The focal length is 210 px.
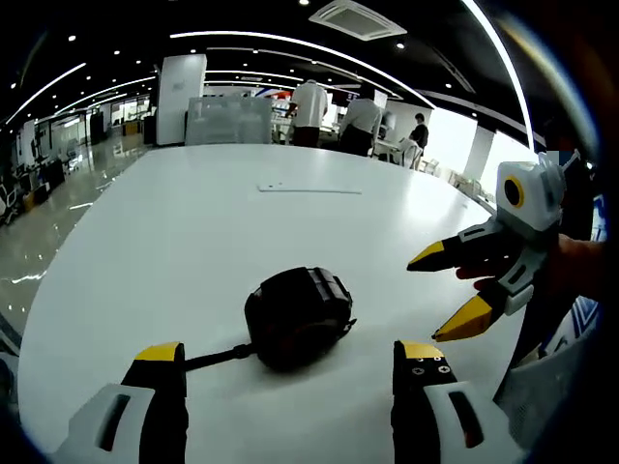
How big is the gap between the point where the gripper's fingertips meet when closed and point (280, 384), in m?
0.07

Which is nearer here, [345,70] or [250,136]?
[250,136]

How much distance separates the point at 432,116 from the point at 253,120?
17.941 ft

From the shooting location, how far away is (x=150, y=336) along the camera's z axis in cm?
14.7

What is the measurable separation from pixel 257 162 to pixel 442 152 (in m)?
5.22

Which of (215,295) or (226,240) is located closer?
(215,295)

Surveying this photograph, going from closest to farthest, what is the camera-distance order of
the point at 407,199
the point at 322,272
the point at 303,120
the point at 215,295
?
the point at 322,272 < the point at 215,295 < the point at 407,199 < the point at 303,120

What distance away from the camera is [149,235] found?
10.12 inches

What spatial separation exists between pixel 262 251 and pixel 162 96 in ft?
17.69

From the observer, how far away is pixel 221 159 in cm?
59.1

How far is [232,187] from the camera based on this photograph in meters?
0.43

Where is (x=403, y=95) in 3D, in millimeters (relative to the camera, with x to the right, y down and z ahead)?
(3119, -4398, 4279)

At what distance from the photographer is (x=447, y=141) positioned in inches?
141.25

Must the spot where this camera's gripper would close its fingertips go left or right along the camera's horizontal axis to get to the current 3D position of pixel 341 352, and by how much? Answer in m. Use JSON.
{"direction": "right", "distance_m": 0.040}

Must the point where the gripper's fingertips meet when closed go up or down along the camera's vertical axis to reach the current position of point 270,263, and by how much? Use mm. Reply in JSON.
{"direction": "up", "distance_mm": 34}

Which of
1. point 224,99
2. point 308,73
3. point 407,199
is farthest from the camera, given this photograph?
point 308,73

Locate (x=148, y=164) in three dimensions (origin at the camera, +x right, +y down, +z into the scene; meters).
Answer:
(-0.483, -0.256, 0.498)

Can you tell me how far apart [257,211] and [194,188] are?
17.2 cm

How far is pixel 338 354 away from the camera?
0.18 m

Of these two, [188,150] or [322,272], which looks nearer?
[322,272]

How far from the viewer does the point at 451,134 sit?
11.325ft

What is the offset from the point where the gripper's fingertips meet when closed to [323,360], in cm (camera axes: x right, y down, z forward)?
(2.0, 5.1, 5.5)

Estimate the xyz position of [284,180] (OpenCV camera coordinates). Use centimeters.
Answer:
(-3.4, -16.3, 50.9)

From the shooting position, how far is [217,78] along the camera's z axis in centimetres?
421.4

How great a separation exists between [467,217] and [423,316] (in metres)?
0.77

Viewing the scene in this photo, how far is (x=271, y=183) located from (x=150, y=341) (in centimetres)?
42.1

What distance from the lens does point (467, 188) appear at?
305.9 centimetres
